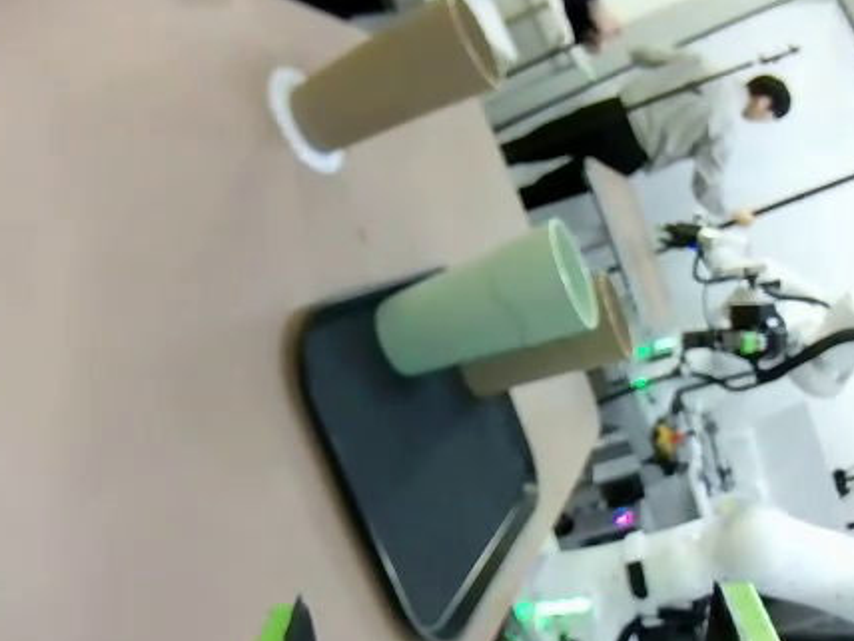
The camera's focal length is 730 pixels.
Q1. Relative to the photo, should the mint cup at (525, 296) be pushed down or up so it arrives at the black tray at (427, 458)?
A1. Down

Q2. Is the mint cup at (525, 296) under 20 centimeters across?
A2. Yes

